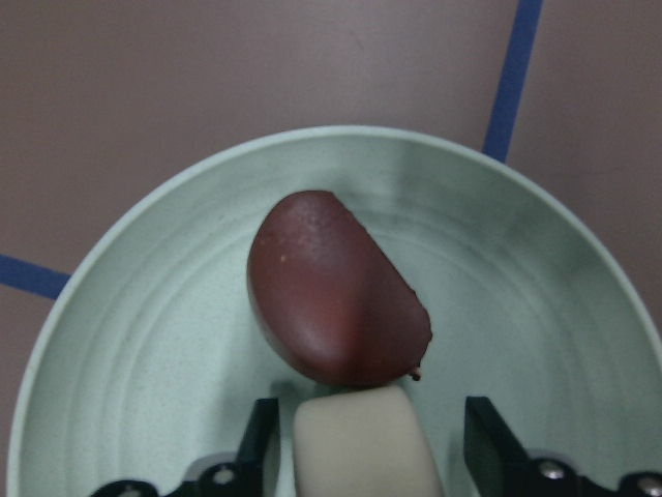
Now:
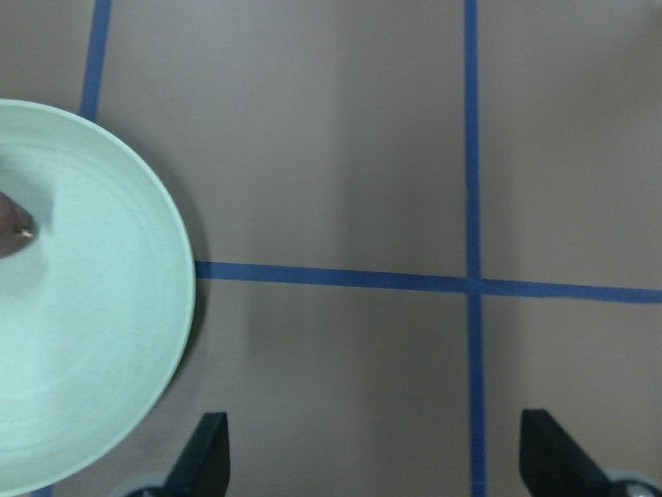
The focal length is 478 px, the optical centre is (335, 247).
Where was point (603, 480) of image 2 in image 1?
on the gripper
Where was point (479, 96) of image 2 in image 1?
out of view
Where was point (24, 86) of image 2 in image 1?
[404, 112]
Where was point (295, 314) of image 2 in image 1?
out of view
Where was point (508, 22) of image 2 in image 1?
out of view
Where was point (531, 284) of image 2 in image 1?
out of view
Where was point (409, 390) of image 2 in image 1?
out of view
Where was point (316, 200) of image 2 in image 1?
out of view
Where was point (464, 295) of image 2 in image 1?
out of view
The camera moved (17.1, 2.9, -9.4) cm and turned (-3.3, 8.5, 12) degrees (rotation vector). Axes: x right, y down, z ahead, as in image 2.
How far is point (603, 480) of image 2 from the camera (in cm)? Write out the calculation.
In image 1: it moves with the camera, so can't triangulate
Depth ≈ 11.1 cm
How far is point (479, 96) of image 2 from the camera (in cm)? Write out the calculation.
In image 1: out of view, so can't triangulate
Depth ≈ 32.7 cm
